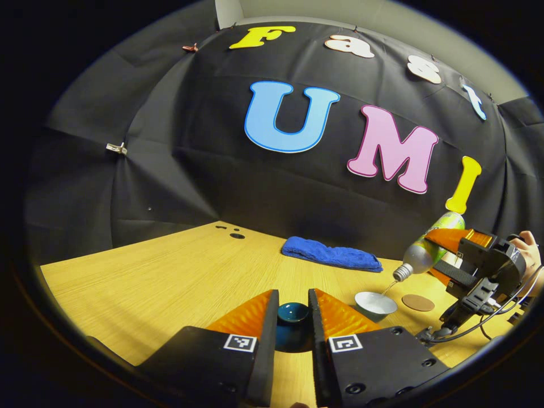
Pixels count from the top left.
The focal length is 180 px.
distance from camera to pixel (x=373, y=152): 59.1 centimeters.
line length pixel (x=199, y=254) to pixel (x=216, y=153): 45.1 centimeters.
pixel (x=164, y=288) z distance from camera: 21.8 centimeters.
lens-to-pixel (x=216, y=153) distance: 67.5 centimeters.
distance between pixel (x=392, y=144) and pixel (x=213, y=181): 73.5 centimeters.
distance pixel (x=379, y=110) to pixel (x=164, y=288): 88.5 centimeters.
